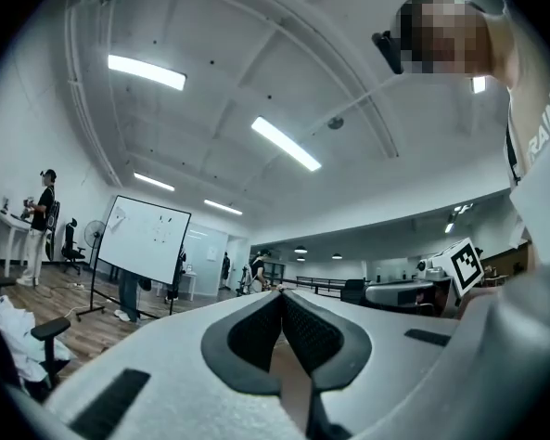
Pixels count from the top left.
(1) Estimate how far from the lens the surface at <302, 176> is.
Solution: 362.0 cm
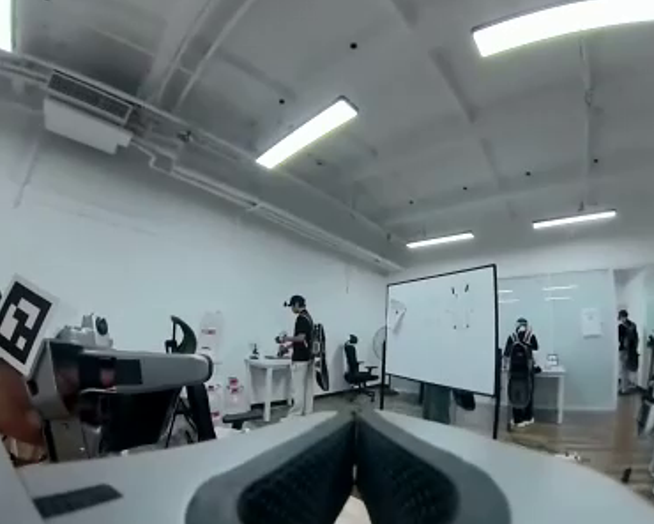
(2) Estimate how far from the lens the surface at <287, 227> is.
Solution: 423.6 cm
